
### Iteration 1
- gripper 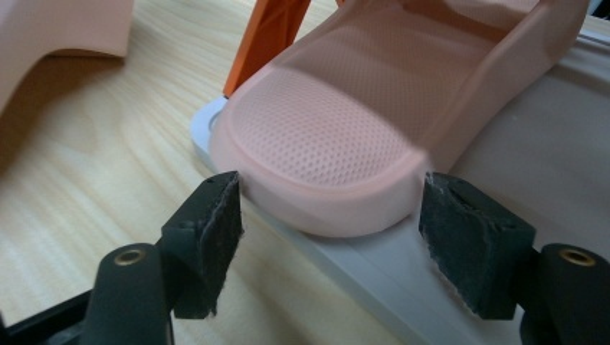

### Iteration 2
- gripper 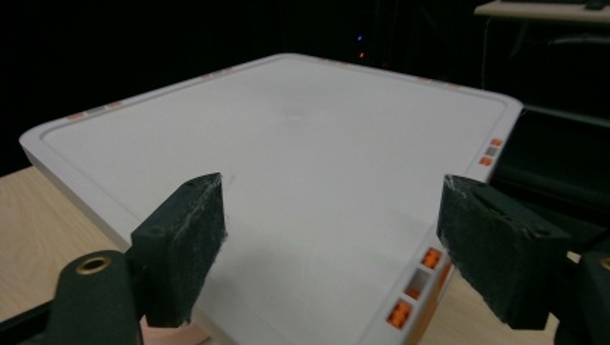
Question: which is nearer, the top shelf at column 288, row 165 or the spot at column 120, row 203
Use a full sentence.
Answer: From the camera's viewpoint, the closer of the top shelf at column 288, row 165 and the spot at column 120, row 203 is the spot at column 120, row 203.

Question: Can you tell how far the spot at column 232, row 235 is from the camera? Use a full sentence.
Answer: From the lens, the spot at column 232, row 235 is about 4.4 inches away.

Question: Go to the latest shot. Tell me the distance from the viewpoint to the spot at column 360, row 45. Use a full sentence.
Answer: The spot at column 360, row 45 is at a depth of 63.6 inches.

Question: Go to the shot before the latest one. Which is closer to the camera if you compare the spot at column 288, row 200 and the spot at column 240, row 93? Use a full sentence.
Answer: Looking at the spot at column 288, row 200 and the spot at column 240, row 93, the camera sits closer to the spot at column 288, row 200.

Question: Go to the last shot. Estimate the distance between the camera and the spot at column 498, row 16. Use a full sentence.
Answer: Relative to the camera, the spot at column 498, row 16 sits at a depth of 50.3 inches.

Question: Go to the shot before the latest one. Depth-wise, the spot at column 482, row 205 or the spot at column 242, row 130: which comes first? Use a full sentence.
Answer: Between the spot at column 482, row 205 and the spot at column 242, row 130, the one that comes first in depth is the spot at column 482, row 205.

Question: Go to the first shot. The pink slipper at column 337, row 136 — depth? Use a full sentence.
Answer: The scene depth at the pink slipper at column 337, row 136 is 4.3 inches.

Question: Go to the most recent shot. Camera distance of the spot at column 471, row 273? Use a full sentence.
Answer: The spot at column 471, row 273 sits 3.2 inches from the camera.

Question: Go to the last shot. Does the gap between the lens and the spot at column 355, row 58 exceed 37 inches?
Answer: Yes

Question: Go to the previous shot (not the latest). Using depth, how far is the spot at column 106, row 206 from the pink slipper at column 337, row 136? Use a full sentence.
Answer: Between the spot at column 106, row 206 and the pink slipper at column 337, row 136, the distance is 4.2 inches.

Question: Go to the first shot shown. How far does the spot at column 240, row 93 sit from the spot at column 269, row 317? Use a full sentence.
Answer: The straight-line distance between the spot at column 269, row 317 and the spot at column 240, row 93 is 3.4 inches.

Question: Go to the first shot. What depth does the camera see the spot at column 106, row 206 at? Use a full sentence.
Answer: From where the picture was taken, the spot at column 106, row 206 is about 5.4 inches away.

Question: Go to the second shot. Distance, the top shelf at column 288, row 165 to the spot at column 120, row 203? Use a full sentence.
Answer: The actual distance between the top shelf at column 288, row 165 and the spot at column 120, row 203 is close to 3.2 inches.

